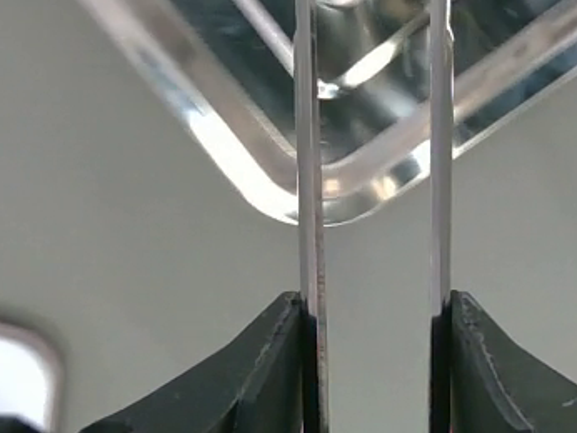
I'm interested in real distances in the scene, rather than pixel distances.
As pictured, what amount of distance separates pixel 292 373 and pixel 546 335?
168mm

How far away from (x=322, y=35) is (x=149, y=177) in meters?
0.09

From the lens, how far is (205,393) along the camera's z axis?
9.1 centimetres

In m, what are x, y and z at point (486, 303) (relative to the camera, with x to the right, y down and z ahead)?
(0.079, 0.035, 0.253)

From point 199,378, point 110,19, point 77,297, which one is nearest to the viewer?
point 199,378

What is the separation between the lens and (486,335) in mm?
111

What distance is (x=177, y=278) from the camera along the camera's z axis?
0.27 m

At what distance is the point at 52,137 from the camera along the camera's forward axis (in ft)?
0.86

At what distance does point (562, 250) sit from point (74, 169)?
19.2cm

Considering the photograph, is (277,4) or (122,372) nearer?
(277,4)

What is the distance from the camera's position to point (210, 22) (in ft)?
0.77

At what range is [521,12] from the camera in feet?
0.70

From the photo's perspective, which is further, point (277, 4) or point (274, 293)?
point (274, 293)

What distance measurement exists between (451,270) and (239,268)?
0.278 ft

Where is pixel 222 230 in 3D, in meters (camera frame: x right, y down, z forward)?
(-0.025, 0.006, 0.263)

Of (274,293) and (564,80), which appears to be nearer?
(564,80)

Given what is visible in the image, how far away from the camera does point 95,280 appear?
0.28 m

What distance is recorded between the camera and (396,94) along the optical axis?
0.757 ft

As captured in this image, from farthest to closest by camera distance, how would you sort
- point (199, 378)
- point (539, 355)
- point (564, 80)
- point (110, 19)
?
point (539, 355) > point (110, 19) > point (564, 80) > point (199, 378)

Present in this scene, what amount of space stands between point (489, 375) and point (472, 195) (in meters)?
0.15

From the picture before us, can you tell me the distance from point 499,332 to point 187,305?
0.605 ft

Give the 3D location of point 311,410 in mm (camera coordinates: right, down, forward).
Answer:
(5, 42, 140)

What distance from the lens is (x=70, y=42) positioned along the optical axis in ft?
0.81
